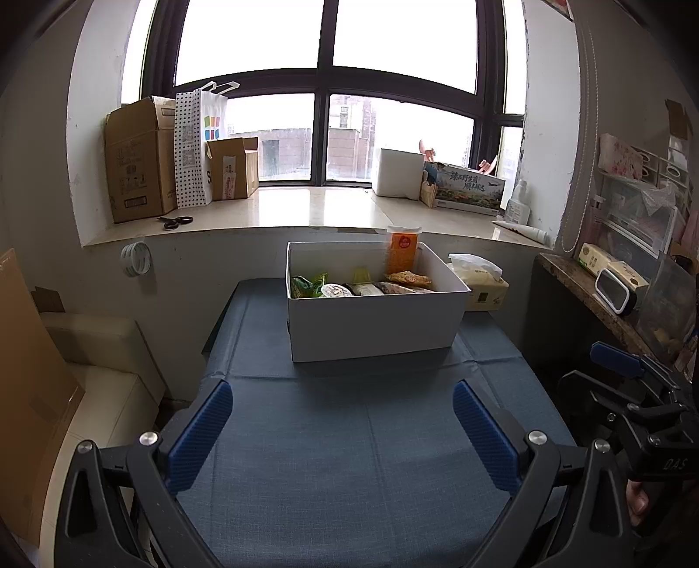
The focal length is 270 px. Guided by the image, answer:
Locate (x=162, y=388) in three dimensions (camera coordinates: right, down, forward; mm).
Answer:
(-681, 322, 802)

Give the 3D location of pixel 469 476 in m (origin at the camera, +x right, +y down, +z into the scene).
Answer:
(0.158, 0.221, 0.261)

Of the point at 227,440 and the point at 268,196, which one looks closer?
the point at 227,440

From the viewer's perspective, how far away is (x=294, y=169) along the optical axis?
1.02m

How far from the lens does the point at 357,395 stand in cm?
37.3

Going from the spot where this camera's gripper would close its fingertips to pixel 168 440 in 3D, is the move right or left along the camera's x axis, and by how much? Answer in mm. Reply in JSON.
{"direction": "left", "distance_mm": 57}

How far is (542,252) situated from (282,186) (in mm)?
983

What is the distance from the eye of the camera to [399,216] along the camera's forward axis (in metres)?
0.71

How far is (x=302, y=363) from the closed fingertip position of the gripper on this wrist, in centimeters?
30.1

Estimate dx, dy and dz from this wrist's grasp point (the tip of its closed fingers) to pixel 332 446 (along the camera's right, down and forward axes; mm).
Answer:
(-15, 145, 172)

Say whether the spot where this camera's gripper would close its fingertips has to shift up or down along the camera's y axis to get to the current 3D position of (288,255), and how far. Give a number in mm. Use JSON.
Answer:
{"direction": "up", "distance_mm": 119}

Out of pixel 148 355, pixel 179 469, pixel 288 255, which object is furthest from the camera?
pixel 148 355

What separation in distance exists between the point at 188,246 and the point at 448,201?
0.84 m

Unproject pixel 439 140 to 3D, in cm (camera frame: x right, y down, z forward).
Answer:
(42.7, -72.6, 99.3)

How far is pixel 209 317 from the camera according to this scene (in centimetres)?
68.0

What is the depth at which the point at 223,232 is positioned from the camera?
56.0cm

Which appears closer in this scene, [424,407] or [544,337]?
[424,407]

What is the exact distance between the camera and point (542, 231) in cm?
67.8

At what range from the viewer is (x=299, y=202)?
2.520 feet

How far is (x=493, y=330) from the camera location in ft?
1.70

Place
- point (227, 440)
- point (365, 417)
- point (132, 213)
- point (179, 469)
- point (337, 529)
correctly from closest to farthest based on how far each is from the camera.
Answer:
point (179, 469)
point (337, 529)
point (227, 440)
point (365, 417)
point (132, 213)

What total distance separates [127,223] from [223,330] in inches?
23.62

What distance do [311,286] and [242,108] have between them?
0.92 metres

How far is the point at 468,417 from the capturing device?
0.09 m

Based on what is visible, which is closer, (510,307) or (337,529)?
(337,529)

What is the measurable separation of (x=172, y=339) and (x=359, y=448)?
694mm

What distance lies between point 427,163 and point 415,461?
37.36 inches
